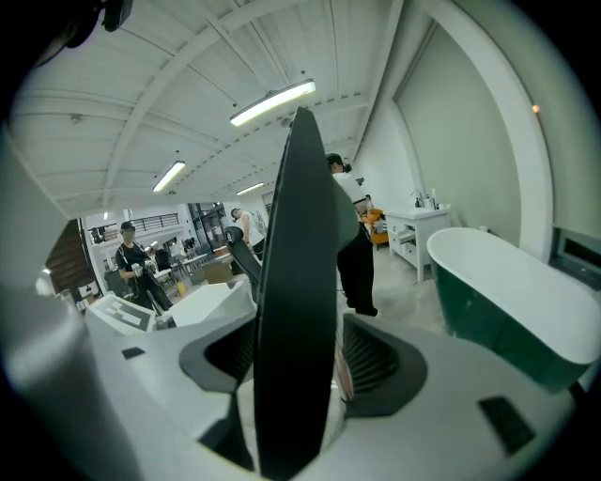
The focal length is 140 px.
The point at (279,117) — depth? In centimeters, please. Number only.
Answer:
208.2
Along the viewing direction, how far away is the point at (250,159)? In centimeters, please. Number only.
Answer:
330.4
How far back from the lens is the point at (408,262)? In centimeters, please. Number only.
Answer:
182.4
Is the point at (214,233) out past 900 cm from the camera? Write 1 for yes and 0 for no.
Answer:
0
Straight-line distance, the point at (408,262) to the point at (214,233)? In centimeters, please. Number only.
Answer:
575.7
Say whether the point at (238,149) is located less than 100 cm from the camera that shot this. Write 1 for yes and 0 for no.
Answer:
0
